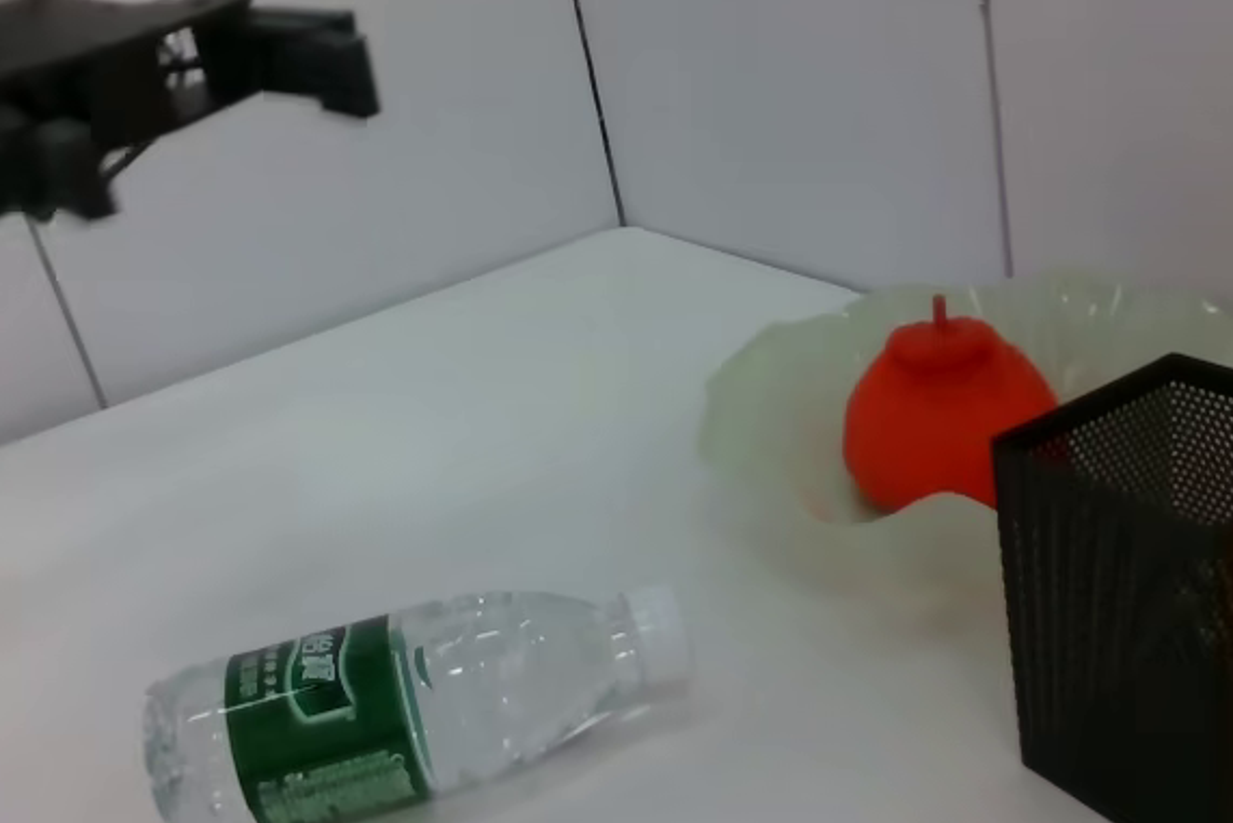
> If the pen holder at (x=1085, y=513) were slid straight up to the top edge of the photo, would it still be in the left half?
(A) no (B) yes
A
> Would the pen holder at (x=1085, y=513) be right of centre in a horizontally flipped copy of this image?
(A) yes (B) no
B
> If the camera pans steadily, which direction, left or right, makes the bottle at (x=327, y=729) drop out of view soonest?
(A) left (B) right
B
